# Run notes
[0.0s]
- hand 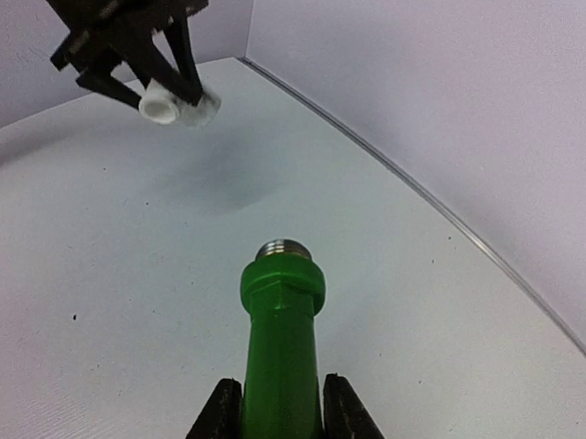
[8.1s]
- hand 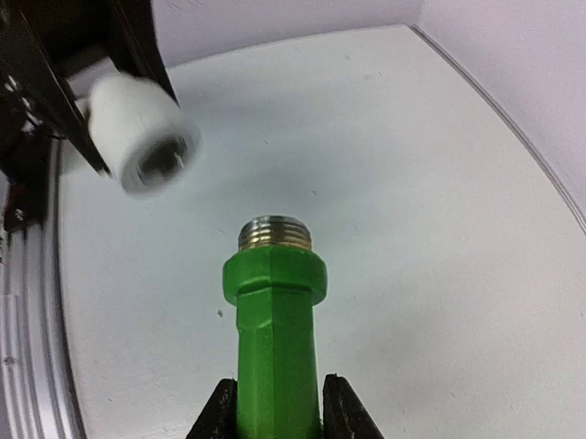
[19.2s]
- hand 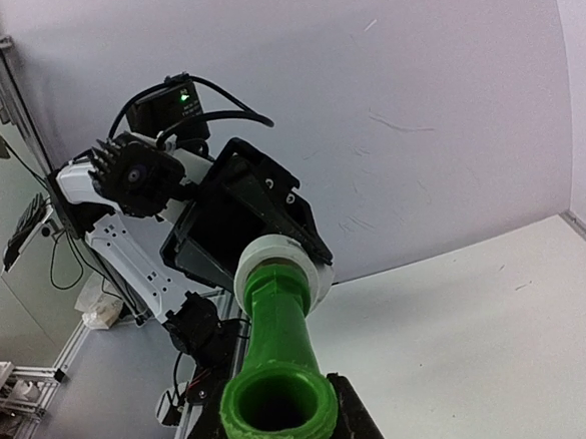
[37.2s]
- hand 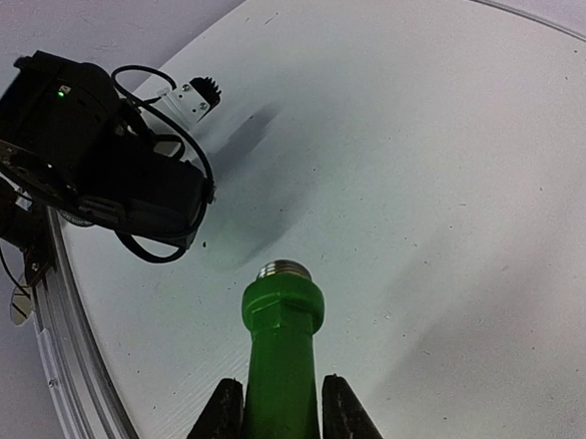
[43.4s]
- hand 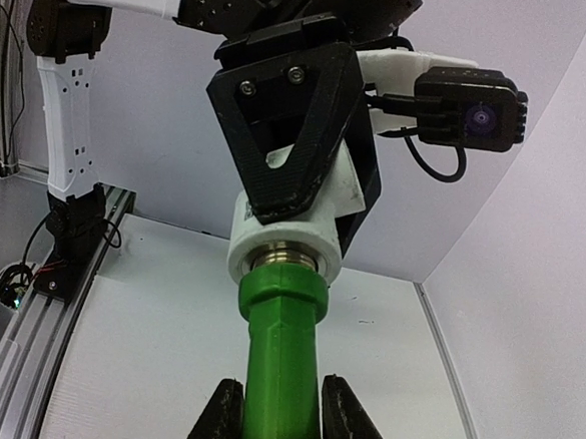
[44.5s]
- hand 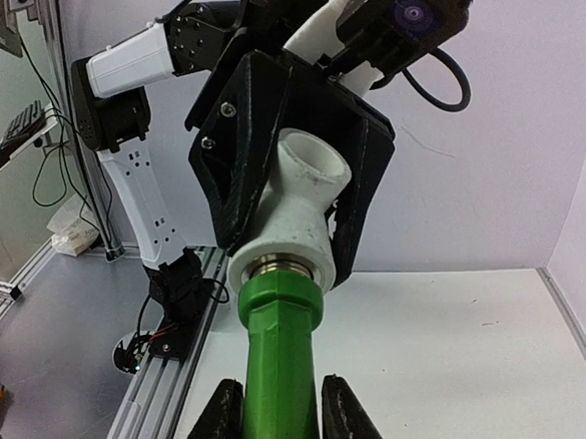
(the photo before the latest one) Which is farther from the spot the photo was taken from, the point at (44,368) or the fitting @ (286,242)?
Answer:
That would be the point at (44,368).
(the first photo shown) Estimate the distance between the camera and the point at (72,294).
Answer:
Approximately 0.324 meters.
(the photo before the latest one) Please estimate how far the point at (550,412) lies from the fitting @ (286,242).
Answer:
Roughly 0.636 meters in a straight line.
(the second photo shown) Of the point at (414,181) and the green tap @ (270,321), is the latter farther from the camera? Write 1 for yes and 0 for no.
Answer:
0
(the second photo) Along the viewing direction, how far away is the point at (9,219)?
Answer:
Roughly 0.363 meters from the viewpoint.
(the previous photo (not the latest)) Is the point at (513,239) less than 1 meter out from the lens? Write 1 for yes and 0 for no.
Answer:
1
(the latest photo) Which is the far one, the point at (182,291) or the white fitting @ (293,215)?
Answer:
The point at (182,291).
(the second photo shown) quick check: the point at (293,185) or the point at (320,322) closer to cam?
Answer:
The point at (320,322) is nearer.
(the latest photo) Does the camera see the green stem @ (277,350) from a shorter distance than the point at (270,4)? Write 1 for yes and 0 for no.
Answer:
1
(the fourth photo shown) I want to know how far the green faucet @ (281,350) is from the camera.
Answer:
I'd estimate 0.089 meters.
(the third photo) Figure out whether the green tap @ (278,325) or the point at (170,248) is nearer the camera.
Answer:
The green tap @ (278,325) is in front.
